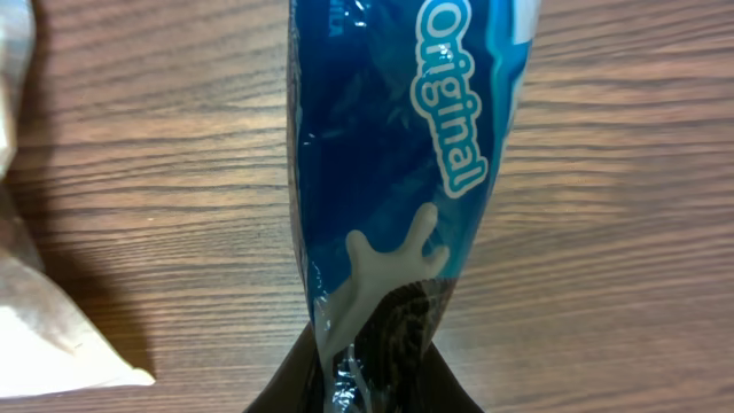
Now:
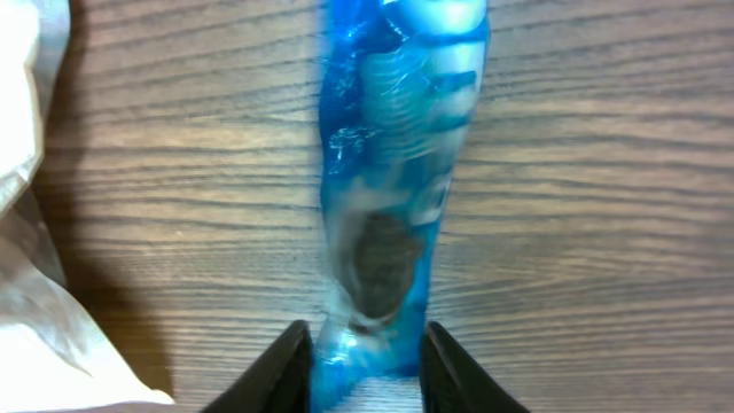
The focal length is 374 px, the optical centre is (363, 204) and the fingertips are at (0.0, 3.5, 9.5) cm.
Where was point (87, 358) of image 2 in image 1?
[69, 338]
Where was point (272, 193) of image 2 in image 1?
[233, 175]
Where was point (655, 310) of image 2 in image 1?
[582, 256]
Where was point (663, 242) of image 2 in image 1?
[582, 194]
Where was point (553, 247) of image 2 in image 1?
[489, 205]
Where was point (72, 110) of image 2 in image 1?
[40, 110]
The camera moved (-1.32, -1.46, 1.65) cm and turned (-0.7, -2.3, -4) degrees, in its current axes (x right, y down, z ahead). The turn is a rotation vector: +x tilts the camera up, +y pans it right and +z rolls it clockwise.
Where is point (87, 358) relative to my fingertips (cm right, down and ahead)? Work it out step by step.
Match in image 1: (69, 338)
Lens distortion: small
With the camera's turn undone = (69, 338) rotated by (0.7, 2.3, 4) degrees = (86, 309)
Shift in y = 309 − 358 = -49 px
Pixels from centre = 309 − 204 = 105 px
Depth = (focal length × move down − pixels from centre × move ahead) ÷ shift = (374 × (-1.46) − 105 × 1.65) ÷ (-49) = (-546.04 − 173.25) ÷ (-49) = -719.29 ÷ (-49) = 14.7 cm
Right of the camera ≈ -11.0 cm
Down from the camera ≈ 6.1 cm
From the fingertips = (right, down, depth) − fingertips = (-11.0, 6.1, 14.7) − (0.0, 3.5, 9.5) = (-11.0, 2.6, 5.2) cm
Between the fingers? no
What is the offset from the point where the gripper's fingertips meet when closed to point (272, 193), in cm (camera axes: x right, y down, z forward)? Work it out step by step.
Match in image 1: (233, 175)
Lens distortion: small
With the camera's turn undone = (233, 175) rotated by (0.7, 2.3, 4) degrees = (252, 162)
Shift in y = 162 − 193 = -31 px
Pixels from centre = 162 − 204 = -42 px
Depth = (focal length × move down − pixels from centre × move ahead) ÷ shift = (374 × (-1.46) − (-42) × 1.65) ÷ (-31) = (-546.04 − (-69.3)) ÷ (-31) = -476.74 ÷ (-31) = 15.4 cm
Right of the camera = (x − centre x) × depth ÷ focal length = (272 − 363) × 15.4 ÷ 374 = -3.7 cm
Down from the camera = (y − centre y) × depth ÷ focal length = (193 − 204) × 15.4 ÷ 374 = -0.5 cm
From the fingertips = (right, down, depth) − fingertips = (-3.7, -0.5, 15.4) − (0.0, 3.5, 9.5) = (-3.7, -4.0, 5.9) cm
Between the fingers? no
